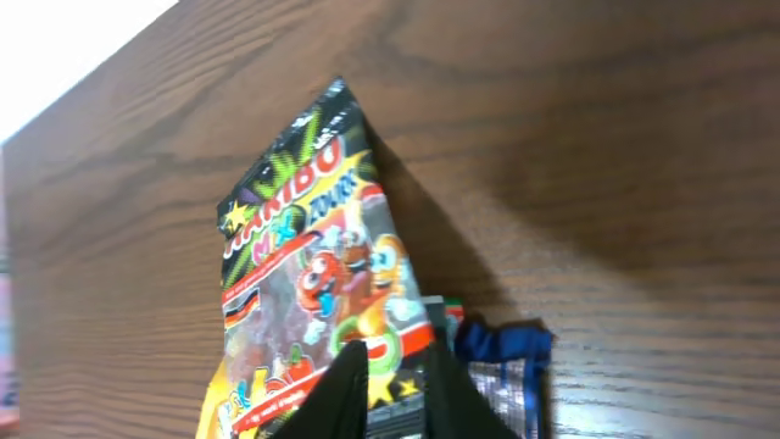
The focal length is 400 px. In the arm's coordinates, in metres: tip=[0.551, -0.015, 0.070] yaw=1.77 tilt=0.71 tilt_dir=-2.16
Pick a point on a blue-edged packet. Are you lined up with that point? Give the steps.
Blue-edged packet: at (505, 354)
Spot straight below the gripper: (488, 307)
Offset right in the image ≈ 0.008 m
Offset up in the image ≈ -0.017 m
Image right, in the arm's axes = (cos(yaw), sin(yaw)) = (cos(1.77), sin(1.77)) = (-0.198, 0.980)
Image up, in the arm's axes = (-sin(yaw), cos(yaw)) = (-0.980, -0.198)
Move = offset right × image right + offset up × image up = 0.008 × (-0.198, 0.980) + (-0.017) × (-0.980, -0.198) = (0.015, 0.011) m
New position = tip + move = (0.551, -0.015) + (0.015, 0.011) = (0.566, -0.004) m
Distance to move = √(0.015² + 0.011²) = 0.019 m
Lined up (within 0.02 m)? 0.019 < 0.02, so yes
